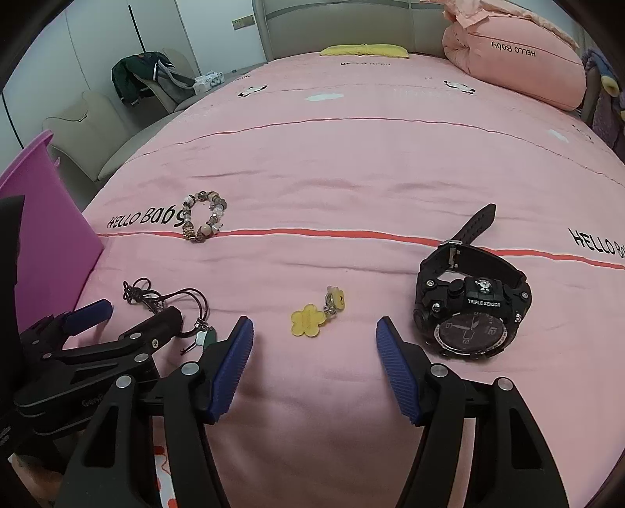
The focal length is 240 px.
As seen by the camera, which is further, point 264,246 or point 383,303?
point 264,246

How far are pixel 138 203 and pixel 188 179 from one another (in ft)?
0.300

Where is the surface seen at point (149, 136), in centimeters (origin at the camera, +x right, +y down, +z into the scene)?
(-64.6, -50.9, 67.5)

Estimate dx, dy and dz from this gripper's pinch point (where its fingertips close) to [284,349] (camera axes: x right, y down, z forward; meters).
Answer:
(-0.017, 0.009, -0.004)

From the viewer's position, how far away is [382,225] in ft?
0.550

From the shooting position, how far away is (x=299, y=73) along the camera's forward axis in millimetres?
621

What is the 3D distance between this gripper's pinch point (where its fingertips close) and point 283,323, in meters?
0.020

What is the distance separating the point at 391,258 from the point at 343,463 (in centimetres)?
12.4

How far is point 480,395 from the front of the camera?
0.201 ft

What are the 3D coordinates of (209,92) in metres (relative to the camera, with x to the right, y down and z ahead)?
(-0.526, -0.875, 0.886)

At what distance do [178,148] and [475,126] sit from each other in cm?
51.0

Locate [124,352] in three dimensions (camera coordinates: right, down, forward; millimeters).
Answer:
(-91, 41, 82)

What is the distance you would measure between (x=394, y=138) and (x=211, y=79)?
119.5 cm

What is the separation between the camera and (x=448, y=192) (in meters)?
0.180

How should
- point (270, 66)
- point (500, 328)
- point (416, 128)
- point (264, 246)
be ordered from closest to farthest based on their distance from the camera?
point (500, 328) → point (264, 246) → point (416, 128) → point (270, 66)

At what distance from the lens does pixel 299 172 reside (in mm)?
225

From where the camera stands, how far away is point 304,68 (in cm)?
67.8

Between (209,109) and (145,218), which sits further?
(209,109)

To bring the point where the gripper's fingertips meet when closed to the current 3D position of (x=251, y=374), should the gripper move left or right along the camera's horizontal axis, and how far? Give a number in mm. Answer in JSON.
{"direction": "left", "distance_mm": 35}

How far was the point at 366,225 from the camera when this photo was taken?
17.0 cm

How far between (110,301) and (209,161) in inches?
8.56

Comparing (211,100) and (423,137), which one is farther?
(211,100)

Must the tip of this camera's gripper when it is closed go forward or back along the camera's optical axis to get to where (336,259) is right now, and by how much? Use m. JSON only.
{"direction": "forward", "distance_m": 0.026}

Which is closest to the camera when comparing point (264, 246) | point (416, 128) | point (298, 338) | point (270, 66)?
point (298, 338)

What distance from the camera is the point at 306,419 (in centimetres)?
10.1

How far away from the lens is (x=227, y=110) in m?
0.447

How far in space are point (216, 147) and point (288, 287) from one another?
0.923 ft
